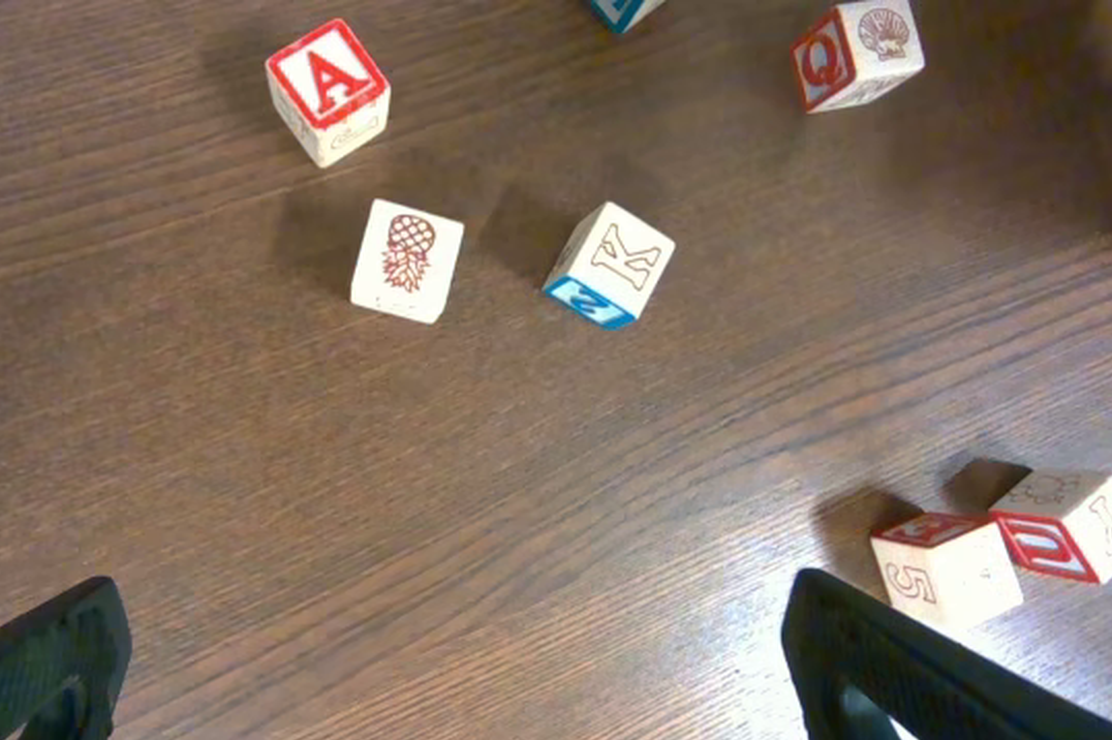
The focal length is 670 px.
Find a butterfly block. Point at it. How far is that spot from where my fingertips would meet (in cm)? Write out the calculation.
Where the fingertips would meet: at (454, 611), depth: about 9.5 cm
Butterfly block: at (327, 83), depth: about 21.8 cm
Forward = object depth - fingertip depth = 21.8 - 9.5 = 12.3 cm
Right of the fingertips: about -4.3 cm
Down from the fingertips: about -12.9 cm
Total distance = sqrt(forward^2 + right^2 + down^2) = sqrt(12.3^2 + (-4.3)^2 + (-12.9)^2) = 18.3 cm
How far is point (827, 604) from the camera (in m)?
0.09
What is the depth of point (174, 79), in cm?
24.2
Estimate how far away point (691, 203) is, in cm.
27.0
